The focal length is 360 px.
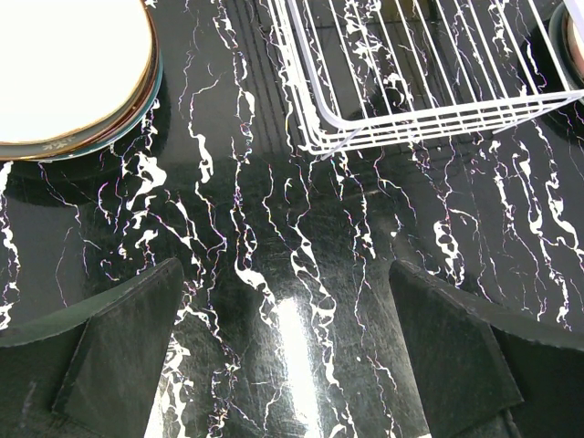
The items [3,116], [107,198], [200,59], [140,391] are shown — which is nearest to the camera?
[140,391]

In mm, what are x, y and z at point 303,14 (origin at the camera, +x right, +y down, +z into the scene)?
(12, -252, 426)

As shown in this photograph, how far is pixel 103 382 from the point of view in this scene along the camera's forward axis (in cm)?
8.6

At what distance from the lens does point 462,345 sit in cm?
9.0

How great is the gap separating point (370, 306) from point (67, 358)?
1.029 ft

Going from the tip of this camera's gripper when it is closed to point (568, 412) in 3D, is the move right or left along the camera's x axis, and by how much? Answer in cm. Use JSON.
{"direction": "right", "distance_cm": 4.8}

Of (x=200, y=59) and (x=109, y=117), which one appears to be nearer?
(x=109, y=117)

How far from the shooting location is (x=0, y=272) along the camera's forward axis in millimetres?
295

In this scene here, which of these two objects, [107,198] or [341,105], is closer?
[107,198]

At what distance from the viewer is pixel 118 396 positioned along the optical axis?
9.3 cm

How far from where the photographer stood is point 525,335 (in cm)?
7.2

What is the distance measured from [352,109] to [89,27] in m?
0.27

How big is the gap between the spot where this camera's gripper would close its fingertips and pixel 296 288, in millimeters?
200

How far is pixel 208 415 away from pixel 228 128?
0.27m

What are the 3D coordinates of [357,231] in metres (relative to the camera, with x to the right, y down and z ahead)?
(0.067, 0.009, 0.372)

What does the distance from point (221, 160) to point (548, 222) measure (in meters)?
0.40

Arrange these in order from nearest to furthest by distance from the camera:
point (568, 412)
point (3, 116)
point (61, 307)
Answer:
point (568, 412) → point (3, 116) → point (61, 307)

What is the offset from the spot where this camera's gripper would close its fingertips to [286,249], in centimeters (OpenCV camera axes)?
(-0.4, 0.7, 20.3)

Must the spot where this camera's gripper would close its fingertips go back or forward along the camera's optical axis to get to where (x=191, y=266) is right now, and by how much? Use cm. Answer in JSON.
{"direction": "forward", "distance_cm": 17.9}

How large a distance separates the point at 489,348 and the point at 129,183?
332 mm

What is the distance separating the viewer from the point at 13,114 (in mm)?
266

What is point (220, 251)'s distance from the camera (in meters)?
0.34

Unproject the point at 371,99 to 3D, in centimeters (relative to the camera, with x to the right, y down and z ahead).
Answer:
(9.3, -14.6, 41.8)

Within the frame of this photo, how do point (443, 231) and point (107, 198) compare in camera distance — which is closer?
point (107, 198)

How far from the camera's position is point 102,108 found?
0.920ft

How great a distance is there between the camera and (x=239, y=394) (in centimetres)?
31.1

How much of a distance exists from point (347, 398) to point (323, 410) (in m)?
0.03
